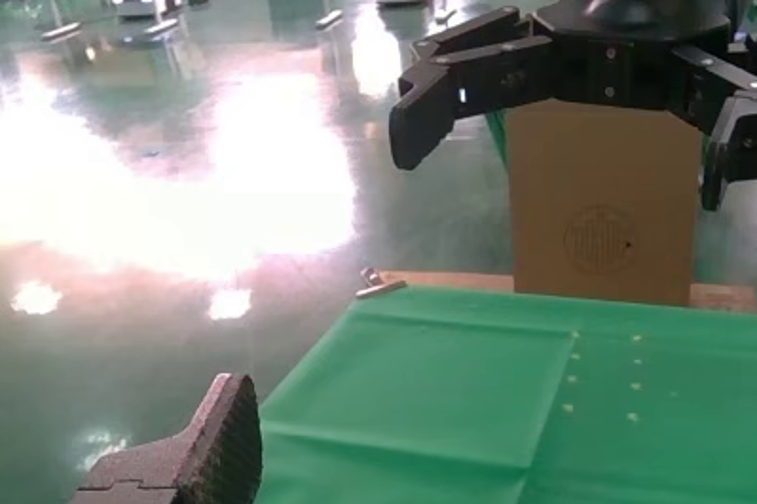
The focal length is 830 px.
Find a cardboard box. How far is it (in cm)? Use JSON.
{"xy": [604, 163], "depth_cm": 155.3}
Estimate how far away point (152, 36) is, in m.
5.084
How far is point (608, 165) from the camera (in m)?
1.556
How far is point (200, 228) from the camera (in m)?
2.912
